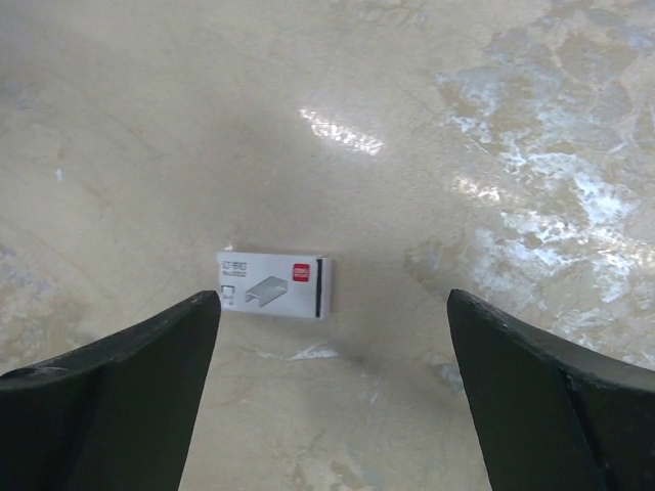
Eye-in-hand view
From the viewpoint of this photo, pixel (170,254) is 0.229 m away.
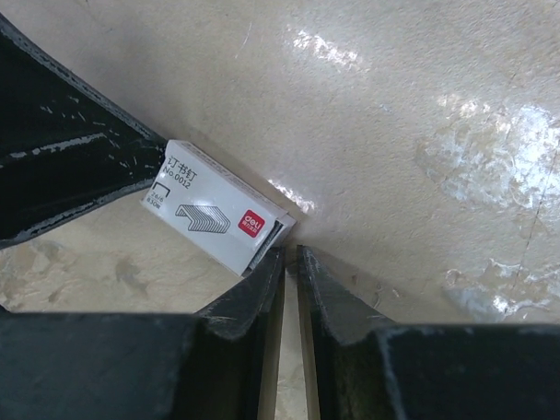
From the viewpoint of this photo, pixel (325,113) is 0.141 m away.
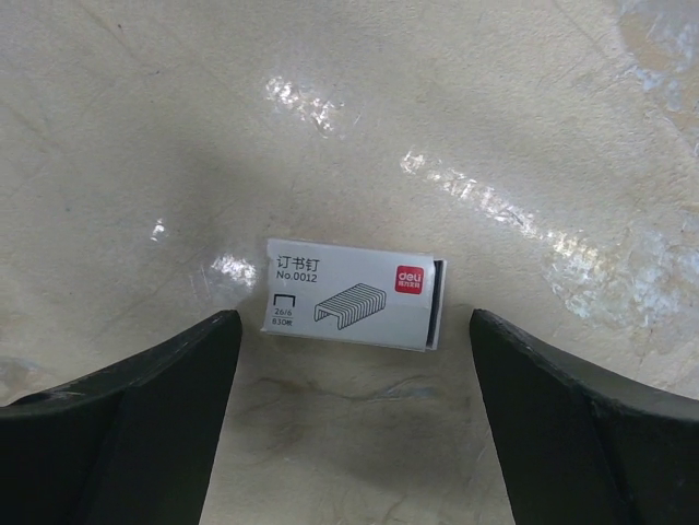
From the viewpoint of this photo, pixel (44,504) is 0.061 m away.
